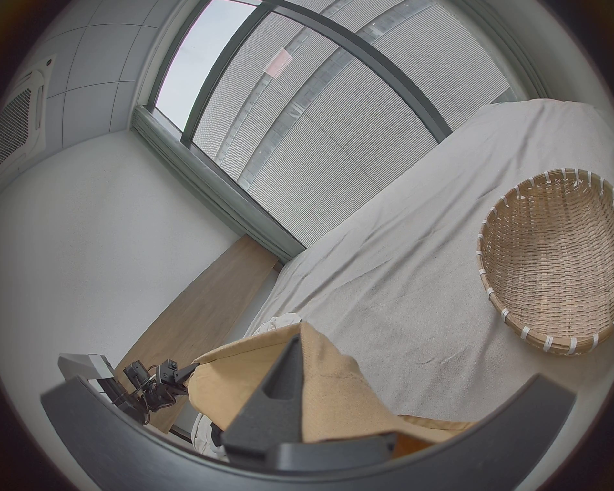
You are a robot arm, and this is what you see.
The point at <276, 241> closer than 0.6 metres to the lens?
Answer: No
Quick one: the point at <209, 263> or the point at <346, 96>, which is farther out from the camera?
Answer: The point at <209, 263>
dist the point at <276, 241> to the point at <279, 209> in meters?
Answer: Around 0.28 metres
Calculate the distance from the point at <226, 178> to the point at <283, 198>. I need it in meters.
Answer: Around 0.58 metres
